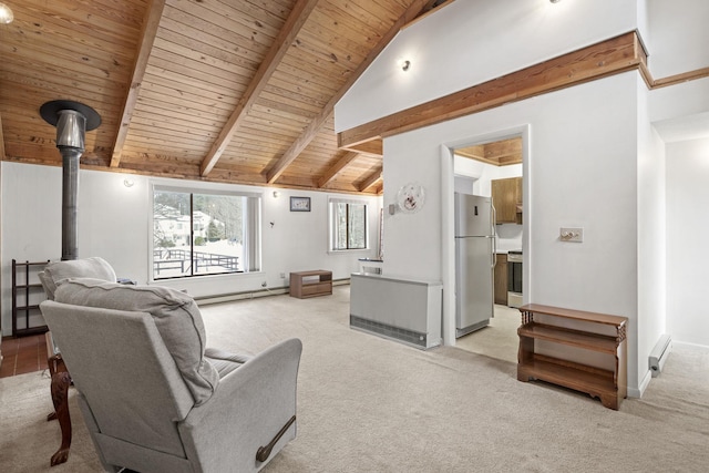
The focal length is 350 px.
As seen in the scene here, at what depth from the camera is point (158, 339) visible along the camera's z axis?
1.23 m

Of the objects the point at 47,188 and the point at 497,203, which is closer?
the point at 47,188

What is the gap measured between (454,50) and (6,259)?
5.82m

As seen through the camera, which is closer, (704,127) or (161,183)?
(704,127)

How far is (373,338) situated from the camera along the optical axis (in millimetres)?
4070

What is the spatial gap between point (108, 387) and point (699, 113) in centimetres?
421

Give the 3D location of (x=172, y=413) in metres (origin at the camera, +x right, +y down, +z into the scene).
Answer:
(-0.67, 0.65, 1.29)

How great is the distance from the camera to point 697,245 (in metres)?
3.60

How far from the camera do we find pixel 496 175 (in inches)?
236

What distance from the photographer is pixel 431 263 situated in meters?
3.90

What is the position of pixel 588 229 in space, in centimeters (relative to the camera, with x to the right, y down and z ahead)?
(184, -5, 276)

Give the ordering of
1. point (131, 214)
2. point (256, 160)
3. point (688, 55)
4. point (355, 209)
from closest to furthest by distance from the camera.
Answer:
1. point (688, 55)
2. point (131, 214)
3. point (256, 160)
4. point (355, 209)

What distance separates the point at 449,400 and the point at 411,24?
4037 millimetres

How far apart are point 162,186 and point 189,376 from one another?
5.07 metres

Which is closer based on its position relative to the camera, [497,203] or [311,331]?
[311,331]

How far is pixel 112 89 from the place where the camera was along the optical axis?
4.10m

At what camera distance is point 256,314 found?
530cm

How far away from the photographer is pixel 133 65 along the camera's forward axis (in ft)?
12.6

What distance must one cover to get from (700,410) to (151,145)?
259 inches

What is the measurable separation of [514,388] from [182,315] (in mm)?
2550

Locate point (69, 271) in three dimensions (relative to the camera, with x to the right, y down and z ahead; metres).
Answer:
(-2.08, 0.26, 2.56)

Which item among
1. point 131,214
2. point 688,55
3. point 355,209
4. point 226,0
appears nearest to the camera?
point 688,55

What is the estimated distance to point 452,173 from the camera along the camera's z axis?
12.4 feet
